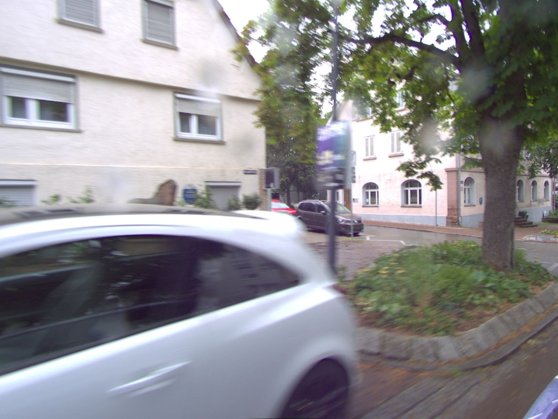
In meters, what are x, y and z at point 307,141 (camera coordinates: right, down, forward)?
(2.86, -6.46, 34.32)

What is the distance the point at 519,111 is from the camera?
616cm

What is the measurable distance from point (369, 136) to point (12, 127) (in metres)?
21.1

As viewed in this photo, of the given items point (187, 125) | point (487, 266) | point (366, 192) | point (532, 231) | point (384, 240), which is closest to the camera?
point (487, 266)

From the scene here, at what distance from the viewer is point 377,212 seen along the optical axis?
80.7 ft

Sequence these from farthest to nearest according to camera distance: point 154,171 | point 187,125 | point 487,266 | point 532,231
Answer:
point 532,231 → point 187,125 → point 154,171 → point 487,266

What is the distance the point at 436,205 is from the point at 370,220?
4.73 m

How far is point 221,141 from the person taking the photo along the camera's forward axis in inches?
453

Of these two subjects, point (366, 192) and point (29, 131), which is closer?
point (29, 131)

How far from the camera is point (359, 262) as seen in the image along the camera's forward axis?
861cm

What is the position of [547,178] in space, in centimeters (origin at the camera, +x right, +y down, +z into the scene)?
(2330, -257, 2937)

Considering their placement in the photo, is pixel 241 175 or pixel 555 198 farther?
pixel 555 198

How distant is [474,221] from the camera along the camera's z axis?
826 inches

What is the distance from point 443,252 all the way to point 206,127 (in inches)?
320

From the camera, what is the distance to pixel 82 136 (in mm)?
9413

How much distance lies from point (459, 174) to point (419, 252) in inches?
567

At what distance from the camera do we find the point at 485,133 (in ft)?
23.2

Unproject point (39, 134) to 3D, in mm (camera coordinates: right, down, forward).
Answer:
(-6048, -1833, 8914)

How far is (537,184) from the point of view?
94.0 ft

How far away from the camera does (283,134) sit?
8661 millimetres

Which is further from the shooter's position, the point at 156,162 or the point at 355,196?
the point at 355,196

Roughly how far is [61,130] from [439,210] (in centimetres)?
2054

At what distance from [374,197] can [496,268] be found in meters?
20.2
